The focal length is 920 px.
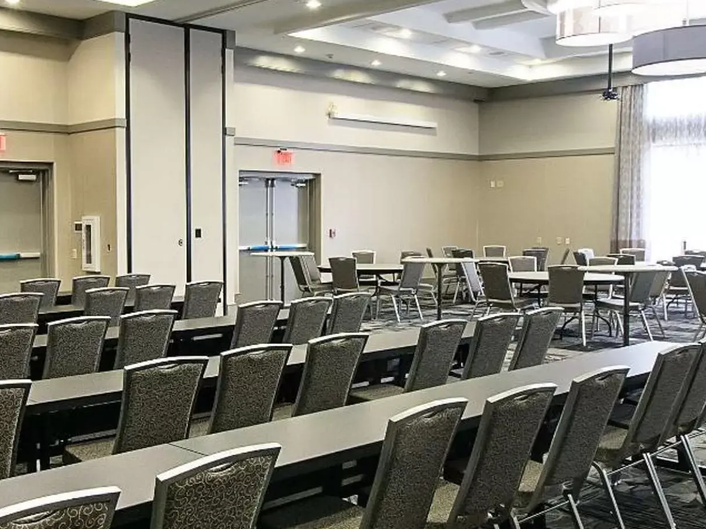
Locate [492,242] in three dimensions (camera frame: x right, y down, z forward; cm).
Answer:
(280, -42, 2024)

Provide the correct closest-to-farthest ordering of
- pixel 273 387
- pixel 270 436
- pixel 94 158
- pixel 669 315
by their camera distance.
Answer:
pixel 270 436, pixel 273 387, pixel 94 158, pixel 669 315

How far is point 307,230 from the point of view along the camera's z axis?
16664 mm

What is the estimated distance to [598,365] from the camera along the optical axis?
5.21 metres

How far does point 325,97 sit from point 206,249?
4.78 meters

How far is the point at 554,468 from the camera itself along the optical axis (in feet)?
12.5

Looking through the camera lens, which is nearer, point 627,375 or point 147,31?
point 627,375

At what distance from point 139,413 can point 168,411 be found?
16cm

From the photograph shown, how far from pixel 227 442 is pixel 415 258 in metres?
11.2

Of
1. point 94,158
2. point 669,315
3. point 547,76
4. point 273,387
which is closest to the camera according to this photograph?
point 273,387

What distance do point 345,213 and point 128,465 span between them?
14397 millimetres

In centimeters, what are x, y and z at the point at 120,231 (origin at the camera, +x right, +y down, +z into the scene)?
(-294, -43, 1142)

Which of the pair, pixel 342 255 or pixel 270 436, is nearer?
pixel 270 436

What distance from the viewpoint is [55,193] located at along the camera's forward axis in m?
11.8

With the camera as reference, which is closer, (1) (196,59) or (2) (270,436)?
(2) (270,436)

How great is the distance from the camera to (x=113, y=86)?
447 inches

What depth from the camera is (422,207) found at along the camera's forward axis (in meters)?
19.0

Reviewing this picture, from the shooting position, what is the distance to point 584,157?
18.9 meters

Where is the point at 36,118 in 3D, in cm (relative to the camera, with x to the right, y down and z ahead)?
(-409, -192, 1160)

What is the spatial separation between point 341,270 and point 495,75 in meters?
6.35

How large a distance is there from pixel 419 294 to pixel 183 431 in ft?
37.8

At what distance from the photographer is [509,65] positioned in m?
18.1

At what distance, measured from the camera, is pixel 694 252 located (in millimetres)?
15939
